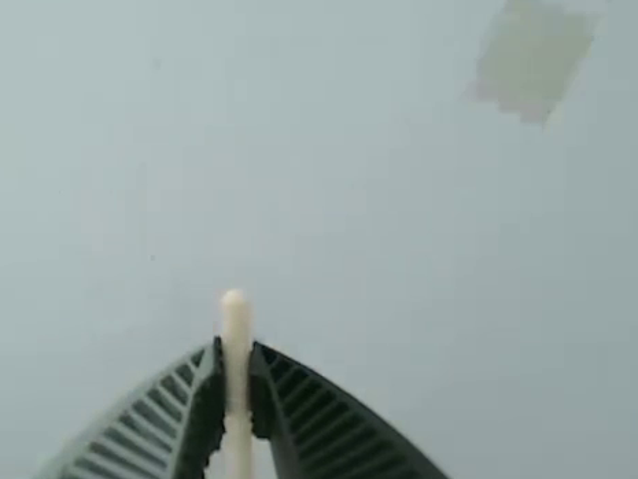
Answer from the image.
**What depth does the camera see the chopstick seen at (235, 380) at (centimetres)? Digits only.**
12.3

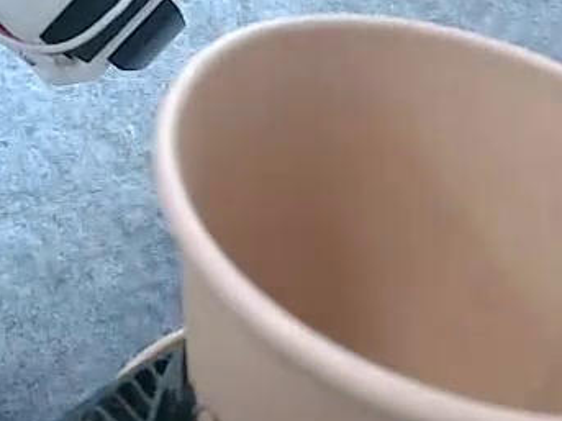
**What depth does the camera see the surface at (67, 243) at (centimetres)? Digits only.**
28.8

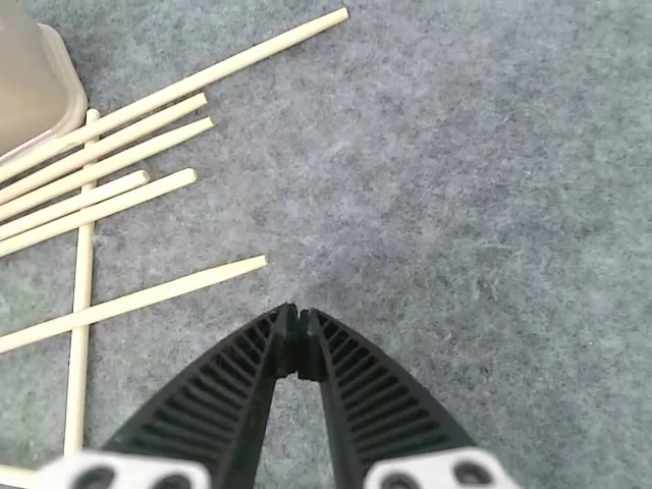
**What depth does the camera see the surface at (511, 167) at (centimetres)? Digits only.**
16.4

